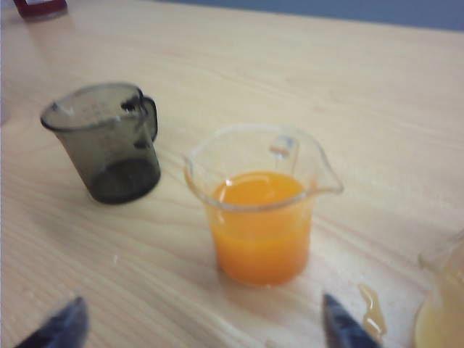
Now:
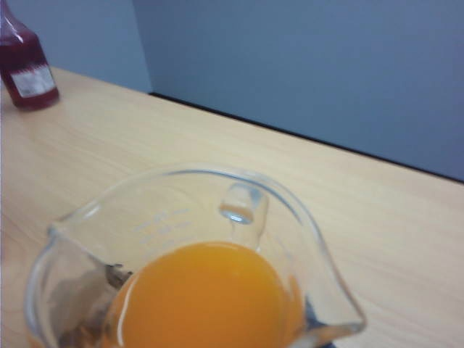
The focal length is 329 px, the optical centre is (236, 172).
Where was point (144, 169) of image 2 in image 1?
[156, 51]
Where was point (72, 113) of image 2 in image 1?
[80, 20]
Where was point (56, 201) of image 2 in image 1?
[64, 77]
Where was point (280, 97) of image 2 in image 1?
hidden
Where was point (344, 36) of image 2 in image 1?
out of view
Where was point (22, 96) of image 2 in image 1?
[27, 3]
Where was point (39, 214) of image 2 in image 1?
[47, 87]
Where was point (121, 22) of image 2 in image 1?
out of view
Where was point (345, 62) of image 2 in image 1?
out of view
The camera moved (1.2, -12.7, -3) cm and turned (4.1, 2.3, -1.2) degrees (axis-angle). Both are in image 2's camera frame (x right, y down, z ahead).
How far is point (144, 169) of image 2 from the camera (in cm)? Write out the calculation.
Match in image 1: (156, 51)
Lens distortion: small
Corrected for the turn = (156, 51) rotated by (-4.1, -2.3, 1.2) degrees = (146, 74)
Shift in y = 74 - 169 = -95 px
Pixels from centre = 74 - 172 = -98 px
Depth = (focal length * move down - pixels from centre * move ahead) / shift = (329 * (-12.7) - (-98) * (-3)) / (-95) = (-4178.3 - 294) / (-95) = -4472.3 / (-95) = 47.1 cm
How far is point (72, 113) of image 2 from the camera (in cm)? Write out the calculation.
Match in image 1: (80, 20)
Lens distortion: small
Corrected for the turn = (80, 20) rotated by (-4.1, -2.3, 1.2) degrees = (72, 42)
Shift in y = 42 - 113 = -71 px
Pixels from centre = 42 - 172 = -130 px
Depth = (focal length * move down - pixels from centre * move ahead) / shift = (329 * (-12.7) - (-130) * (-3)) / (-71) = (-4178.3 - 390) / (-71) = -4568.3 / (-71) = 64.3 cm
